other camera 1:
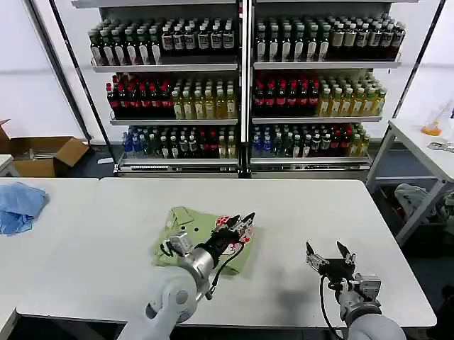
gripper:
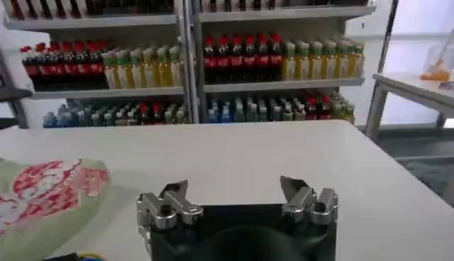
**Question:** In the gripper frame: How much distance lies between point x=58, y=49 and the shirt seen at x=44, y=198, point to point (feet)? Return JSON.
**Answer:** {"value_ft": 4.3}

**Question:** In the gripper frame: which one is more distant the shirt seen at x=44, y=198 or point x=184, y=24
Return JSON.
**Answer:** {"value": "point x=184, y=24"}

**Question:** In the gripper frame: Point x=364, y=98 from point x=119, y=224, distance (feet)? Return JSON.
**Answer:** {"value_ft": 6.5}

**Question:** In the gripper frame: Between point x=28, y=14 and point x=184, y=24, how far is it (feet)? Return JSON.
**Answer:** {"value_ft": 2.7}

